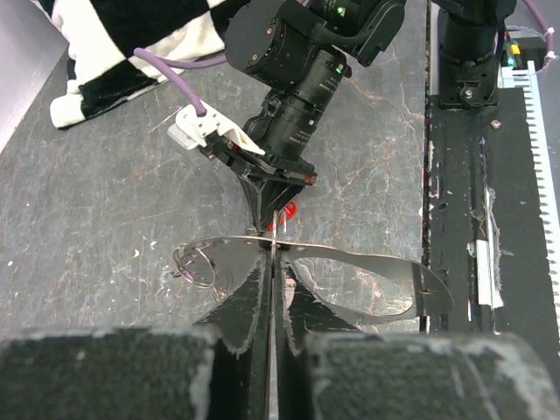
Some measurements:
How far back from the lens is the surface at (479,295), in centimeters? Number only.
37
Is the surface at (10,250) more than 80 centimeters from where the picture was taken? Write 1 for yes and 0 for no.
0
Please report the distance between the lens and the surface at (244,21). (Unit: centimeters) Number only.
31
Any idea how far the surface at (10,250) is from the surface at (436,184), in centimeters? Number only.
59
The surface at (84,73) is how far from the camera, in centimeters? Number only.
61
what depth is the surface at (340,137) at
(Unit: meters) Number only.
0.51
